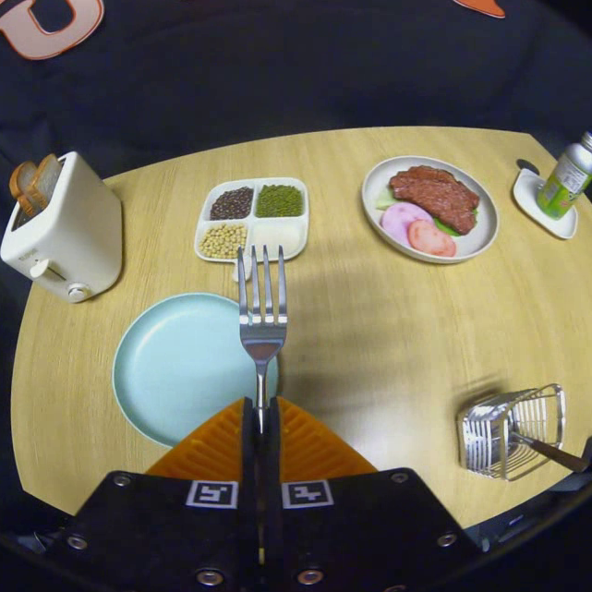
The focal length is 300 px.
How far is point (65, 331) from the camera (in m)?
0.403
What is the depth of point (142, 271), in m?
0.434
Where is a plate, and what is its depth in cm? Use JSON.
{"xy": [473, 244], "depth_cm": 33.1}
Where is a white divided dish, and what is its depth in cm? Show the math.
Position in the image: (272, 232)
Edges: (197, 224), (308, 215)
Apparent span = sqrt((308 - 197)^2 + (224 - 215)^2) = 111 px
True span: about 16.3 cm
Distance from the camera = focal length * true span / apparent span = 300 * 16.3 / 111 = 44.1 cm
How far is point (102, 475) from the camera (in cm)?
27.6
